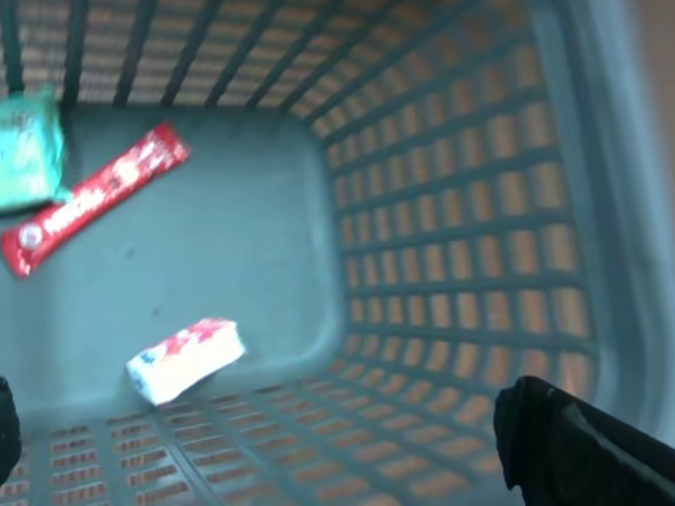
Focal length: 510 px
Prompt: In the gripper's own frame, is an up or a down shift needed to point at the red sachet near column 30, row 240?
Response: down

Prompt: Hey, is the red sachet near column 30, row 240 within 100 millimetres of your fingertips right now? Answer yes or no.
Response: no

